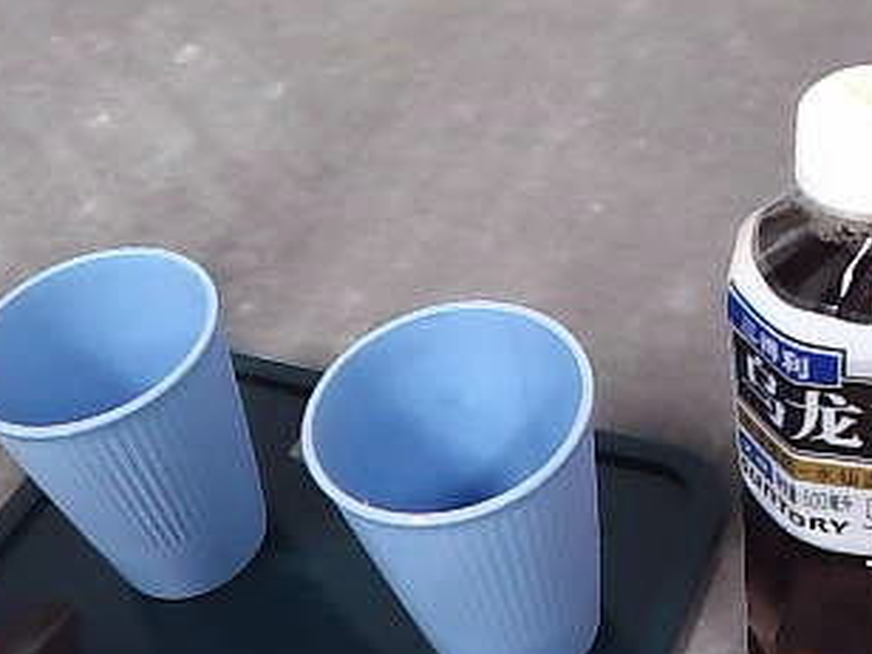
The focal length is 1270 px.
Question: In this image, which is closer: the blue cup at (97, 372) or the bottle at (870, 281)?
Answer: The bottle

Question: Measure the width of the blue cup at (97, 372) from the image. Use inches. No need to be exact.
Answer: 3 inches

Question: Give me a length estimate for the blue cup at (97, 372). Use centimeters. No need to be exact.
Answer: 12 centimeters

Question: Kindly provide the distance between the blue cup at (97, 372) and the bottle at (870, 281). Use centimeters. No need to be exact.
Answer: 28 centimeters

